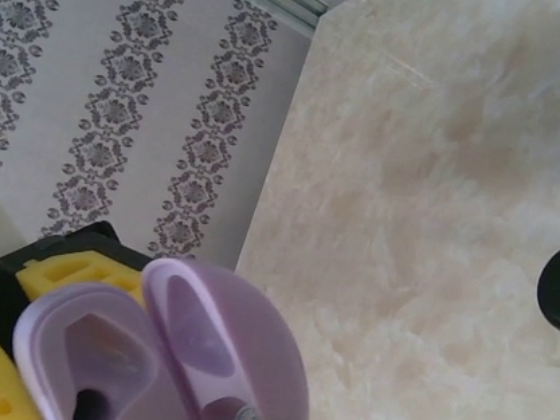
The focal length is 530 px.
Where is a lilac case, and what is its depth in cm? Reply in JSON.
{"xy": [134, 388], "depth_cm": 8.9}
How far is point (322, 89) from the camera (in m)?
0.64
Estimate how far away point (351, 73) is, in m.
0.58
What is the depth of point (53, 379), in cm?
8.2
